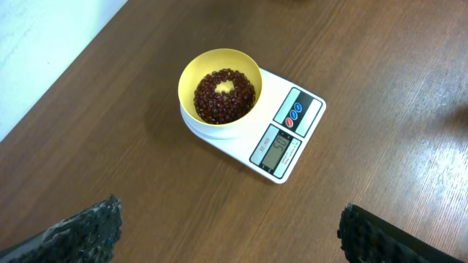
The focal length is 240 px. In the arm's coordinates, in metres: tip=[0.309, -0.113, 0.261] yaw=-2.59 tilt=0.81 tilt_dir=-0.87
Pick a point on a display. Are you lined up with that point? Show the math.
Display: pixel (270, 161)
Going straight down, the gripper lands at: (261, 217)
Offset right in the picture: about 0.017 m
Offset up in the picture: about 0.079 m
Picture right, in the arm's axes = (cos(yaw), sin(yaw)) = (cos(-2.59), sin(-2.59)) = (-0.852, -0.524)
Picture up, in the arm's axes = (-sin(yaw), cos(yaw)) = (0.524, -0.852)
Move = offset right * picture right + offset up * picture up = 0.017 * (-0.852, -0.524) + 0.079 * (0.524, -0.852) = (0.027, -0.076) m
New position = tip + move = (0.309, -0.113) + (0.027, -0.076) = (0.336, -0.189) m
Distance to move = sqrt(0.027^2 + (-0.076)^2) = 0.081 m
Lined up (within 0.02 m)? 0.081 >= 0.02, so no
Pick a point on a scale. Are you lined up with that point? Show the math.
Scale: pixel (267, 147)
Going straight down, the gripper lands at: (261, 217)
Offset right in the picture: about 0.012 m
Offset up in the picture: about 0.100 m
Picture right, in the arm's axes = (cos(yaw), sin(yaw)) = (cos(-2.59), sin(-2.59)) = (-0.852, -0.524)
Picture up, in the arm's axes = (-sin(yaw), cos(yaw)) = (0.524, -0.852)
Move = offset right * picture right + offset up * picture up = 0.012 * (-0.852, -0.524) + 0.100 * (0.524, -0.852) = (0.042, -0.091) m
New position = tip + move = (0.309, -0.113) + (0.042, -0.091) = (0.351, -0.204) m
Distance to move = sqrt(0.042^2 + (-0.091)^2) = 0.100 m
Lined up (within 0.02 m)? 0.100 >= 0.02, so no
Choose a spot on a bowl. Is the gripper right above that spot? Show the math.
Bowl: pixel (216, 59)
Going straight down, the gripper lands at: (261, 217)
Offset right in the picture: about -0.057 m
Offset up in the picture: about 0.225 m
Picture right, in the arm's axes = (cos(yaw), sin(yaw)) = (cos(-2.59), sin(-2.59)) = (-0.852, -0.524)
Picture up, in the arm's axes = (-sin(yaw), cos(yaw)) = (0.524, -0.852)
Move = offset right * picture right + offset up * picture up = -0.057 * (-0.852, -0.524) + 0.225 * (0.524, -0.852) = (0.166, -0.162) m
New position = tip + move = (0.309, -0.113) + (0.166, -0.162) = (0.475, -0.275) m
Distance to move = sqrt(0.166^2 + (-0.162)^2) = 0.232 m
Lined up (within 0.02 m)? 0.232 >= 0.02, so no
